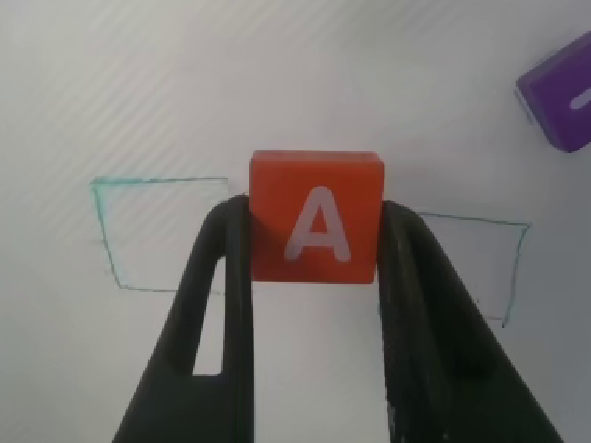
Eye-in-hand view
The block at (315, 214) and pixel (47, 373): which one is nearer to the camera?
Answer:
The block at (315, 214)
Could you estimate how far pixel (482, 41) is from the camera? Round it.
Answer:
Approx. 18 centimeters
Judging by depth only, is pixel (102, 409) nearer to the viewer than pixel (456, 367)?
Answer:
No
